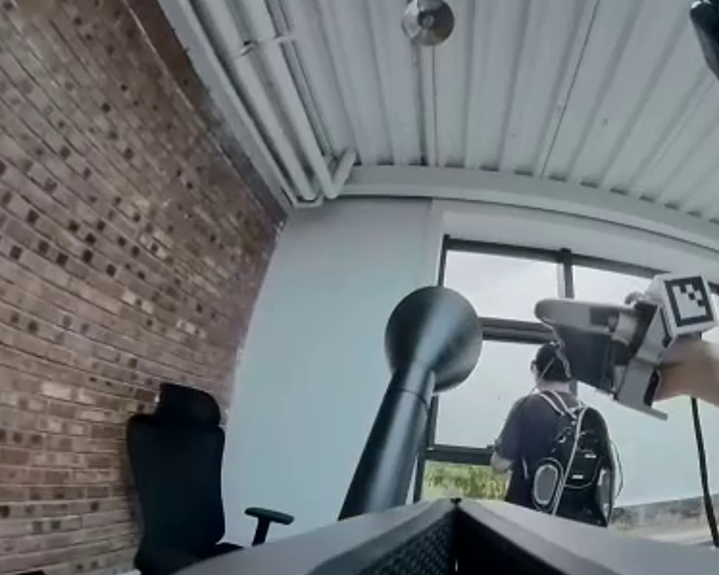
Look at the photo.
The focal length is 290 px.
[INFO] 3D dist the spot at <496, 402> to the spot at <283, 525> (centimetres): 144
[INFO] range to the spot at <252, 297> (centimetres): 187
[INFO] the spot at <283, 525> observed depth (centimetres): 129
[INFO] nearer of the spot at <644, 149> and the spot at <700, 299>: spot at <700, 299>
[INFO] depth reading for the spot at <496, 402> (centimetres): 151
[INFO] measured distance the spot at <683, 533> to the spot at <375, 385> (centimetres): 235
